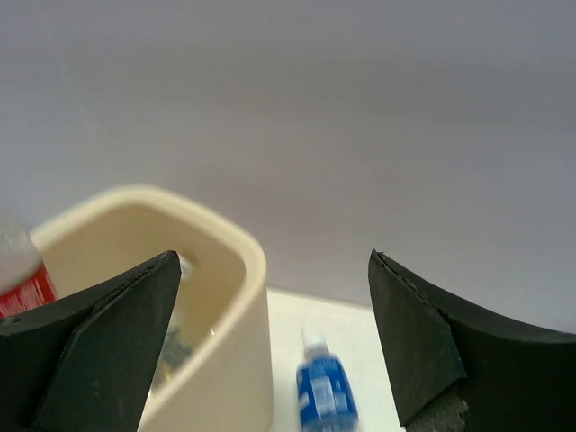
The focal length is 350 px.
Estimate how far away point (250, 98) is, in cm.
37.8
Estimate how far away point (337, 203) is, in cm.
43.5
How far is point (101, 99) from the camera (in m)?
0.433
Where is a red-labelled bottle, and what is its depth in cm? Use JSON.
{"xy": [27, 287], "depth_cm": 22.8}
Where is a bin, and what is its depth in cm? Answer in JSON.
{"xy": [219, 391], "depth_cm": 28.9}
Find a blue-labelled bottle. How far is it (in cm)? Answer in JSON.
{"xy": [327, 404], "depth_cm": 38.0}
